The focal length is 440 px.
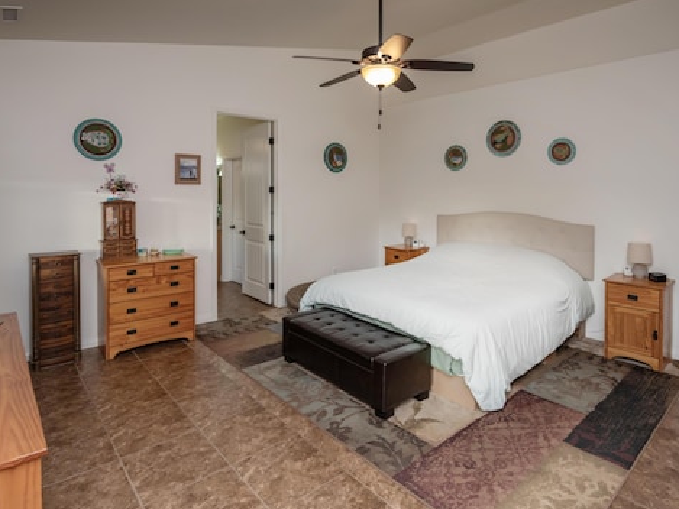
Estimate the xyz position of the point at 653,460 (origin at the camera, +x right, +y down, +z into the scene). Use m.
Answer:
(1.71, 1.12, 2.26)

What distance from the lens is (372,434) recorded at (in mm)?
2603

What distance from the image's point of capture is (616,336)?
3637mm

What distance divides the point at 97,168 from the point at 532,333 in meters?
4.06

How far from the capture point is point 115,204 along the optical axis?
4162 mm

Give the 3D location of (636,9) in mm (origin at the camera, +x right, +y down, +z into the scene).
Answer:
(2613, -2152, 3808)

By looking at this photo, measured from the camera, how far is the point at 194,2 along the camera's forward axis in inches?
137

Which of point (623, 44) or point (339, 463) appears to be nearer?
point (339, 463)

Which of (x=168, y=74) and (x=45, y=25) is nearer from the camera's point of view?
(x=45, y=25)

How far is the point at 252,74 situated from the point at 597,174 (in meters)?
3.83

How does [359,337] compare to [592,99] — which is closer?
[359,337]

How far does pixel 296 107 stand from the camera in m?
5.55

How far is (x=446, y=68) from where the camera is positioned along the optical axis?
3482 millimetres

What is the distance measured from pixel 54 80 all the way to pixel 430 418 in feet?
13.7

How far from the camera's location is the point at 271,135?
5.53m

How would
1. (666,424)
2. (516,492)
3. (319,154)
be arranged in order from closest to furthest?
(516,492), (666,424), (319,154)

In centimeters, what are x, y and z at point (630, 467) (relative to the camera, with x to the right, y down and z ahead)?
(155, 113, 221)

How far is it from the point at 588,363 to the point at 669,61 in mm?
2654

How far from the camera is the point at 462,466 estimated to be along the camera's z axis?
227 centimetres

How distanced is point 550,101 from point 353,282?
9.27ft

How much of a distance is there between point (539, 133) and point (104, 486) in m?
4.74

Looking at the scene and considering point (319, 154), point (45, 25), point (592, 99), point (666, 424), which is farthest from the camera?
point (319, 154)

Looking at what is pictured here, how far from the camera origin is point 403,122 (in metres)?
6.14
